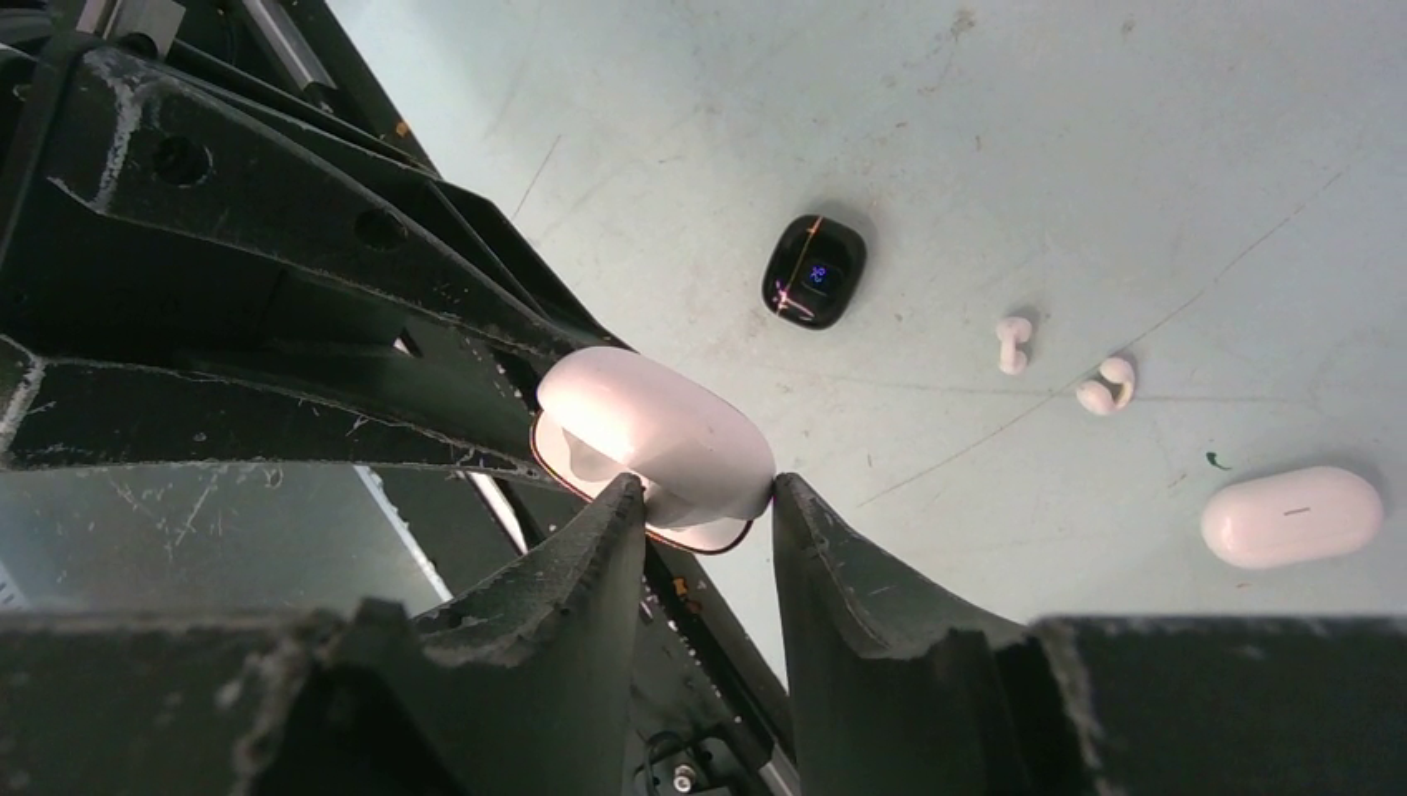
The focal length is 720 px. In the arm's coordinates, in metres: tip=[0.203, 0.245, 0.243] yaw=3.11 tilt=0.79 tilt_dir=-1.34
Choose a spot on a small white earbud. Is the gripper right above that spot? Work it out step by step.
Small white earbud: pixel (1012, 327)
Spot straight below the gripper: (705, 484)
Error right in the picture ≈ 0.088 m
Error up in the picture ≈ 0.026 m
Picture right, in the arm's axes = (cos(yaw), sin(yaw)) = (cos(3.11), sin(3.11)) = (-1.000, 0.032)
Picture up, in the arm's axes = (-sin(yaw), cos(yaw)) = (-0.032, -1.000)
Move = error right × picture right + error up × picture up = 0.088 × (-1.000, 0.032) + 0.026 × (-0.032, -1.000) = (-0.089, -0.023) m
Target = tip + move = (0.203, 0.245) + (-0.089, -0.023) = (0.114, 0.222) m
Distance to move = √((-0.089)² + (-0.023)²) = 0.092 m
Lined up (within 0.02 m)? 0.092 ≥ 0.02, so no
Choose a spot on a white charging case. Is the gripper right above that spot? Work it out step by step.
White charging case: pixel (1301, 514)
Spot straight below the gripper: (705, 484)
Error right in the picture ≈ 0.208 m
Error up in the picture ≈ -0.055 m
Picture right, in the arm's axes = (cos(yaw), sin(yaw)) = (cos(3.11), sin(3.11)) = (-1.000, 0.032)
Picture up, in the arm's axes = (-sin(yaw), cos(yaw)) = (-0.032, -1.000)
Move = error right × picture right + error up × picture up = 0.208 × (-1.000, 0.032) + (-0.055) × (-0.032, -1.000) = (-0.206, 0.062) m
Target = tip + move = (0.203, 0.245) + (-0.206, 0.062) = (-0.003, 0.307) m
Distance to move = √((-0.206)² + 0.062²) = 0.215 m
Lined up (within 0.02 m)? 0.215 ≥ 0.02, so no
